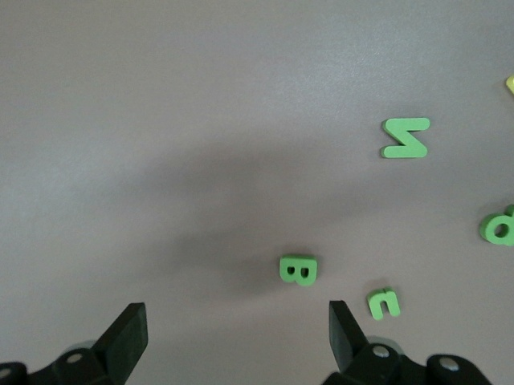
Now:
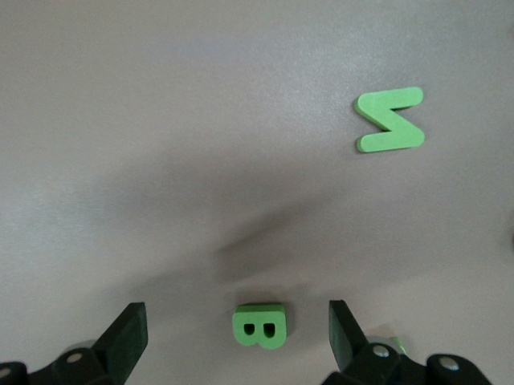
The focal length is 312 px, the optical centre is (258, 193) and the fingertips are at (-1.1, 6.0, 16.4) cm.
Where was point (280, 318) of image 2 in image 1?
[313, 265]
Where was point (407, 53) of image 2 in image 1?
[422, 94]
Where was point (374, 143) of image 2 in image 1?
[393, 153]
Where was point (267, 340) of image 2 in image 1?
[302, 279]
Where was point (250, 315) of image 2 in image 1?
[292, 261]
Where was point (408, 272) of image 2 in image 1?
[404, 242]
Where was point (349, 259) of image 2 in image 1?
[365, 229]
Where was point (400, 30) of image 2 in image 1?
[420, 78]
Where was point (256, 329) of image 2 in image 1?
[295, 271]
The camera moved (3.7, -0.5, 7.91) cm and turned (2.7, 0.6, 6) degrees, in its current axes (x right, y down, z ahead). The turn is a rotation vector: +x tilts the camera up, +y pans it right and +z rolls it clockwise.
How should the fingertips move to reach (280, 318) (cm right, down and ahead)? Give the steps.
In image 1: (313, 265)
Lens distortion: small
With the camera's turn undone = (313, 265) rotated by (-2.7, -0.6, -6) degrees = (318, 274)
Parallax in y = 274 - 318 = -44 px
Pixels from centre = 274 - 193 = 81 px
Depth = (focal length × move down - pixels from centre × move ahead) / parallax = (312 × (-0.5) - 81 × 7.91) / (-44) = (-156 - 640.71) / (-44) = -796.71 / (-44) = 18.1 cm
Right of the camera = (x - centre x) × depth / focal length = (280 - 258) × 18.1 / 312 = 1.3 cm
Down from the camera = (y - centre y) × depth / focal length = (318 - 193) × 18.1 / 312 = 7.3 cm
Offset = (right, down, depth) - fingertips = (1.3, 7.3, 18.1) - (-1.1, 6.0, 16.4) = (2.4, 1.3, 1.7) cm
Between the fingers? no
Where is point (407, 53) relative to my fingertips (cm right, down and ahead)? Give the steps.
In image 1: (422, 94)
Lens distortion: small
With the camera's turn undone = (422, 94) rotated by (-2.7, -0.6, -6) degrees = (405, 94)
Parallax in y = 94 - 53 = 41 px
Pixels from centre = 94 - 193 = -99 px
Depth = (focal length × move down - pixels from centre × move ahead) / parallax = (312 × (-0.5) - (-99) × 7.91) / 41 = (-156 - (-783.09)) / 41 = 627.09 / 41 = 15.3 cm
Right of the camera ≈ 7.4 cm
Down from the camera ≈ -7.0 cm
Offset = (right, down, depth) - fingertips = (7.4, -7.0, 15.3) - (-1.1, 6.0, 16.4) = (8.5, -13.0, -1.1) cm
Between the fingers? no
